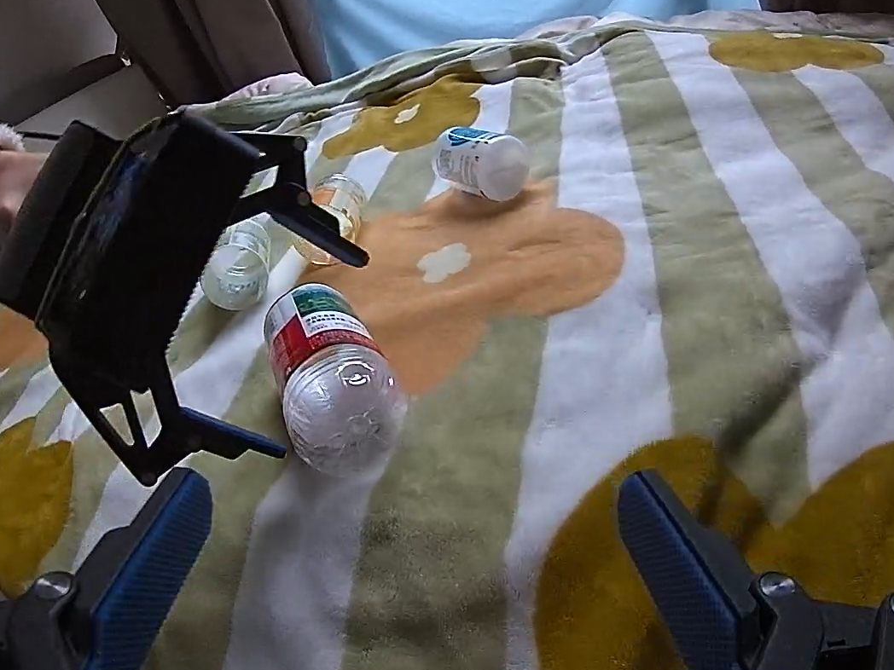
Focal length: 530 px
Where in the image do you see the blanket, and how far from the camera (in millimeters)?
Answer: <751, 303>, 239 mm
